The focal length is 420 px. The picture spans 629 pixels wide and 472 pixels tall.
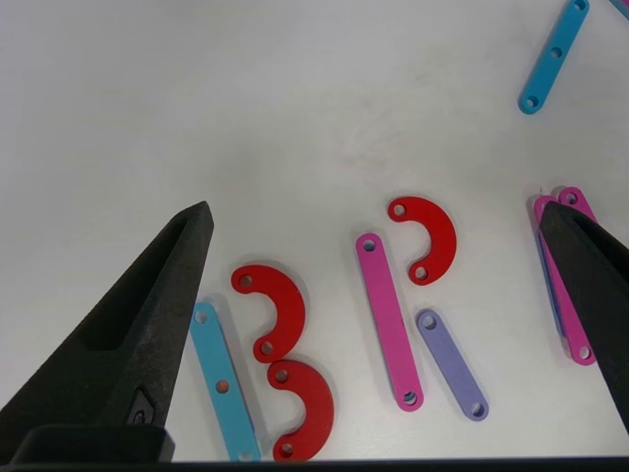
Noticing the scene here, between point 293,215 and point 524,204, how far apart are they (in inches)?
7.21

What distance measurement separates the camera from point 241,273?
1.030 feet

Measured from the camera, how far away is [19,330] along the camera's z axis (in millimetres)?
317

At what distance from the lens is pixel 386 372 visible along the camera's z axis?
1.011 feet

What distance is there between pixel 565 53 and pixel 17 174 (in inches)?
17.55

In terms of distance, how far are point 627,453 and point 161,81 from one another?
45.8cm

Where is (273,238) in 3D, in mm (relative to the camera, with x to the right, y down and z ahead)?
(-30, 2, 323)

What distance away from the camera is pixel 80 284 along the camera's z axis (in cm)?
32.1

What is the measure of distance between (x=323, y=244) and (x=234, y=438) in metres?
0.148

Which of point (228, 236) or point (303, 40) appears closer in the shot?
point (228, 236)

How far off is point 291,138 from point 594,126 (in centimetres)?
25.2

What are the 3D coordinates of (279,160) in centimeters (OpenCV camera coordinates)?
(-2.6, -5.8, 33.2)

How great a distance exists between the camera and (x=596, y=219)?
1.055 feet

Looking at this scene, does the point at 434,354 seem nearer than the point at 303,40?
Yes

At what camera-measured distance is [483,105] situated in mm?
336

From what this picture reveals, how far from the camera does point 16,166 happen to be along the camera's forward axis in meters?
0.335

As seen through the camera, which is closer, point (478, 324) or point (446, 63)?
point (478, 324)

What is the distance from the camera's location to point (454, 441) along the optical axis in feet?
0.988

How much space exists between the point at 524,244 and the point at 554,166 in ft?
0.232

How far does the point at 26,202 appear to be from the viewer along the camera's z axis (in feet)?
1.085

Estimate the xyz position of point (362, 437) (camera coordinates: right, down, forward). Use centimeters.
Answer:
(3.5, 14.5, 30.2)
